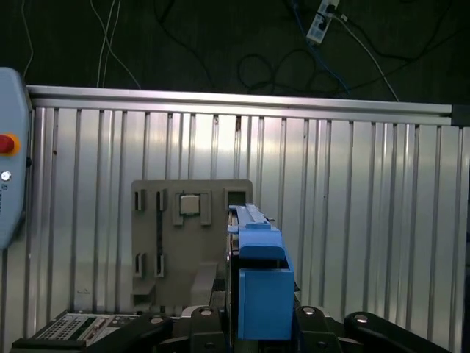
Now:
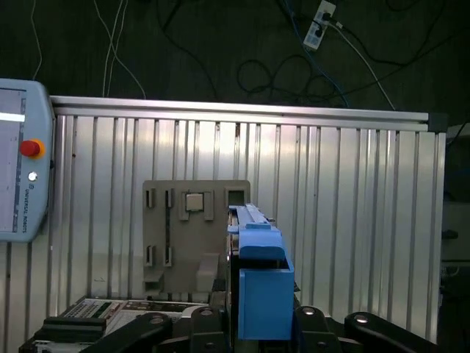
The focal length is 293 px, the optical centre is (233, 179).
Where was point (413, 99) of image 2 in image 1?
[421, 95]
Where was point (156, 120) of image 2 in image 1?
[146, 112]
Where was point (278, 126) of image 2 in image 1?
[284, 119]
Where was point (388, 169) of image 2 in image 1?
[407, 166]
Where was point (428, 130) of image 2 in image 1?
[451, 124]
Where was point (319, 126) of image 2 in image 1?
[329, 120]
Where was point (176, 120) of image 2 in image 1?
[169, 113]
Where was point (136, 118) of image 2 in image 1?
[124, 111]
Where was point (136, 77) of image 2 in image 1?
[132, 72]
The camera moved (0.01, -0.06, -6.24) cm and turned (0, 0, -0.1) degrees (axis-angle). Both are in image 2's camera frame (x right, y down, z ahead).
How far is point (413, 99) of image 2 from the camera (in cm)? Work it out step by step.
Same point in image 1: (421, 95)
Lens distortion: small
Corrected for the turn = (421, 95) rotated by (0, 0, 0.1) degrees = (421, 95)
Disparity in x = 421 - 413 = 8 px, too small to triangulate
Depth by eye ≈ 143.5 cm
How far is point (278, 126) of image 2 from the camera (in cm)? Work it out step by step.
Same point in image 1: (284, 119)
Lens distortion: small
Corrected for the turn = (284, 119) rotated by (0, 0, 0.1) degrees = (284, 119)
Disparity in y = 119 - 126 = -7 px, too small to triangulate
Depth by eye ≈ 57.8 cm
